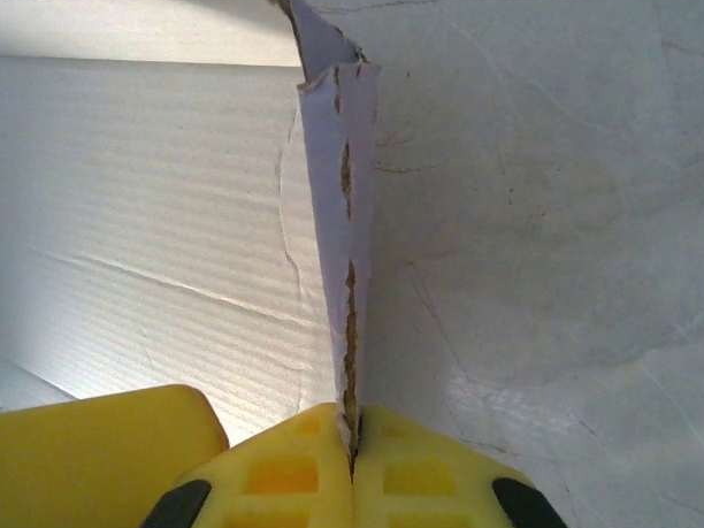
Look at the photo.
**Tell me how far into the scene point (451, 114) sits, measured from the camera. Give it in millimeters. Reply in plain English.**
The distance between the camera and point (451, 114) comes out to 102 mm.

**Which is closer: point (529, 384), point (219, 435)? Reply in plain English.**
The nearer to the camera, of point (529, 384) and point (219, 435), is point (219, 435).

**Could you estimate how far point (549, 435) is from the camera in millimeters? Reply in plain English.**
Point (549, 435) lies at roughly 118 mm from the camera.

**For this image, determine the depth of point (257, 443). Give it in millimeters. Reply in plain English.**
Point (257, 443) lies at roughly 75 mm from the camera.

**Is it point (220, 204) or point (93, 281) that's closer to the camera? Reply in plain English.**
Comparing how far point (220, 204) and point (93, 281) are from the camera, the nearer is point (220, 204).

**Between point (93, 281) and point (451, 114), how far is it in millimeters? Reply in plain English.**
Taking depth into account, point (451, 114) and point (93, 281) are 142 mm apart.

